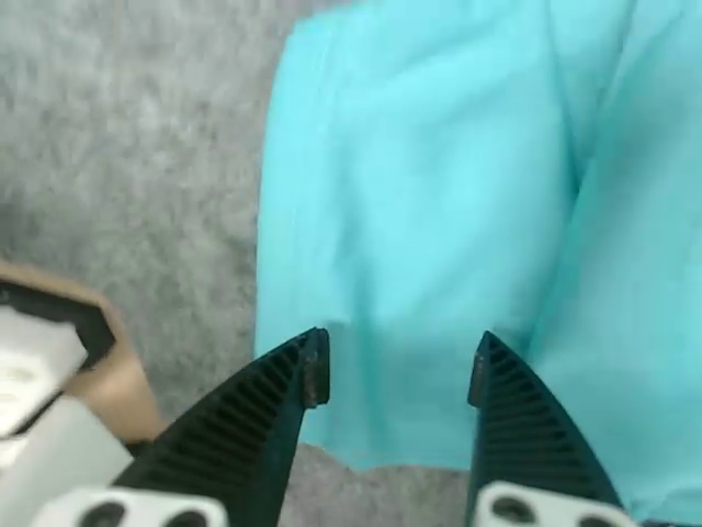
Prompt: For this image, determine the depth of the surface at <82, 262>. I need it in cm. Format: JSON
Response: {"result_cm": 13.0}

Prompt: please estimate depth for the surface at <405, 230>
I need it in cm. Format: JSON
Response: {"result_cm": 12.5}

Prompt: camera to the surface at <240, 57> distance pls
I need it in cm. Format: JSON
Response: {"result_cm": 10.8}

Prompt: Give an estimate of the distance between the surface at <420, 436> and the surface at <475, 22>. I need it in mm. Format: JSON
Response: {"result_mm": 116}

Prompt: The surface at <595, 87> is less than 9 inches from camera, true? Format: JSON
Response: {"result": true}

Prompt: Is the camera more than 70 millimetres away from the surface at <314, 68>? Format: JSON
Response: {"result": true}

